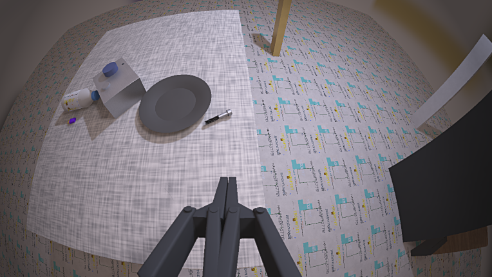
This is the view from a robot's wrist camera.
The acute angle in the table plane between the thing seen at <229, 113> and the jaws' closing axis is 30°.
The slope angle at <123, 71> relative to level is 0°.
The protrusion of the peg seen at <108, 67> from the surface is 18 millimeters.
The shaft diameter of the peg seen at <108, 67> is 46 millimeters.
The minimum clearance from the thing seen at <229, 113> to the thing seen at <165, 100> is 11 millimeters.
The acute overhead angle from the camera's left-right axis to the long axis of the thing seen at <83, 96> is 4°.
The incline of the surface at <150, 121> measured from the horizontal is 18°.
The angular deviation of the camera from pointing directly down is 30°.
